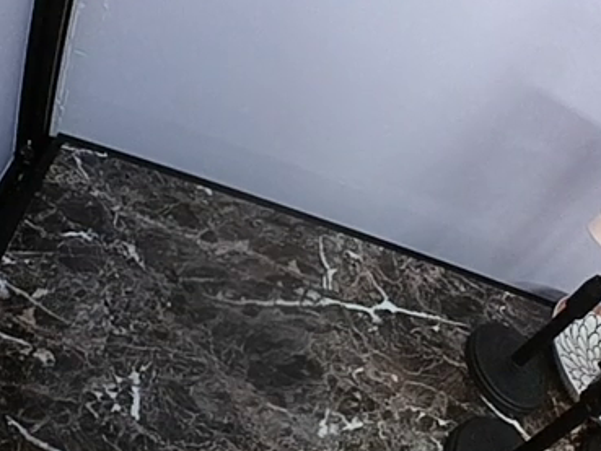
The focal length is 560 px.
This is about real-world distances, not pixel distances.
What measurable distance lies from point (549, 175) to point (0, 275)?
0.56m

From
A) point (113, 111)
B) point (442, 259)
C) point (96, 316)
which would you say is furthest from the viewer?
point (442, 259)

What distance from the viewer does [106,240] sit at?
0.46 m

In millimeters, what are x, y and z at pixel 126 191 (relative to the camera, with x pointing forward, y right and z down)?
(510, -164, -33)

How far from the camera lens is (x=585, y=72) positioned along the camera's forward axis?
1.644 feet

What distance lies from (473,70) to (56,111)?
42.2 centimetres

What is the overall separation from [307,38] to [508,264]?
0.39 metres

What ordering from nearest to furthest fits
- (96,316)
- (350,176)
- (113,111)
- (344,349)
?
(96,316)
(344,349)
(113,111)
(350,176)

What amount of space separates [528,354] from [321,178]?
28.4 centimetres

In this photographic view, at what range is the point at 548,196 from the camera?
1.980ft

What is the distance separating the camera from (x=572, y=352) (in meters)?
0.62

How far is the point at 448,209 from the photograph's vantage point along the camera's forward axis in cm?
61.9

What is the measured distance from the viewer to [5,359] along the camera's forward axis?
34.3 cm

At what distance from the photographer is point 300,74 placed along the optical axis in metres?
0.51

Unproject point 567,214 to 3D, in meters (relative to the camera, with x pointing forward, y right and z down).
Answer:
(0.622, 0.322, -0.015)

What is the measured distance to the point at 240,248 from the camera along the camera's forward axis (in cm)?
51.9

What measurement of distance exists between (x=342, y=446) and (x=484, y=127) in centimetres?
34.1

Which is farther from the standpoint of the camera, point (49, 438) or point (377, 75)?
point (377, 75)

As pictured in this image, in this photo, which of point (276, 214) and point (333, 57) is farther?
point (276, 214)

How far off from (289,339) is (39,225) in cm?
23.4

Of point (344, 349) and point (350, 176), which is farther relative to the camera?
point (350, 176)

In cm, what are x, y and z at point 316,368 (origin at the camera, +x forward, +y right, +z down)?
(45.9, 1.5, 12.0)

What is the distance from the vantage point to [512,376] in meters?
0.53
